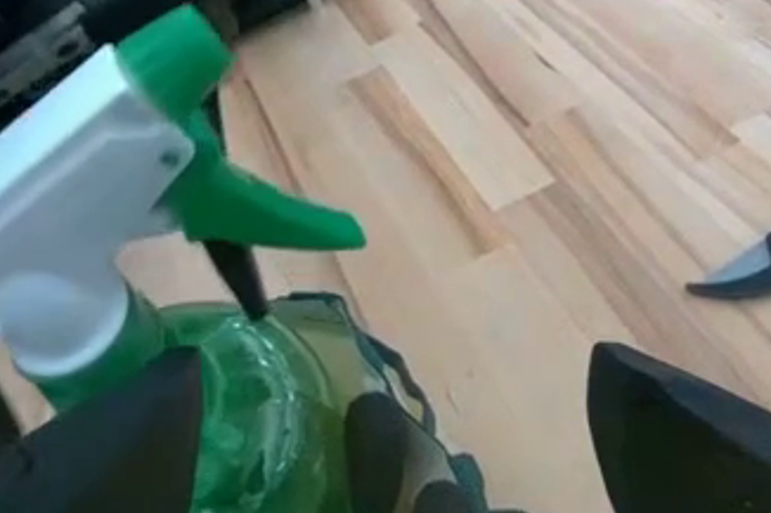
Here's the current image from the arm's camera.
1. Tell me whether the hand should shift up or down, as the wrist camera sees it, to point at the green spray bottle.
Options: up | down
up
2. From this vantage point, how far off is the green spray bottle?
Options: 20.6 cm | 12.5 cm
12.5 cm
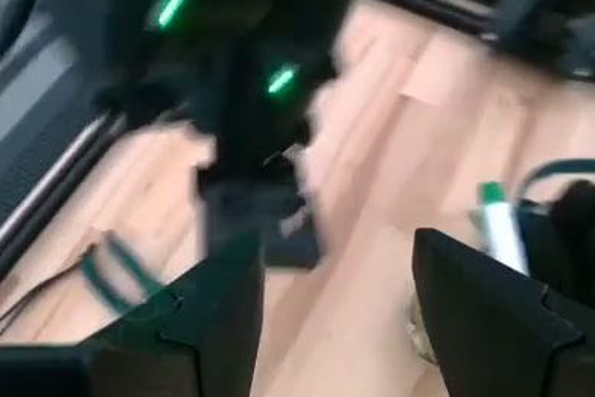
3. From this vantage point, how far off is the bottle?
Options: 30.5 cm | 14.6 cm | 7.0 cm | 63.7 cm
30.5 cm
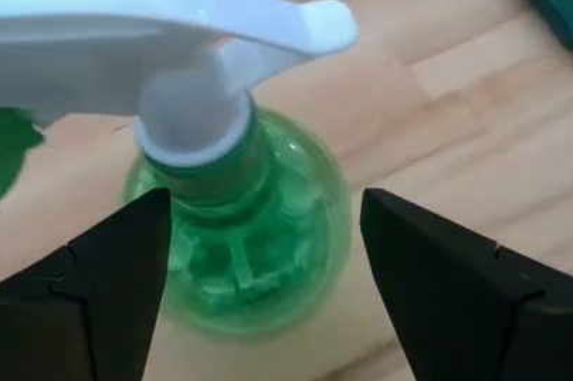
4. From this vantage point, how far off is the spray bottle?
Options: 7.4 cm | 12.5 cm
7.4 cm
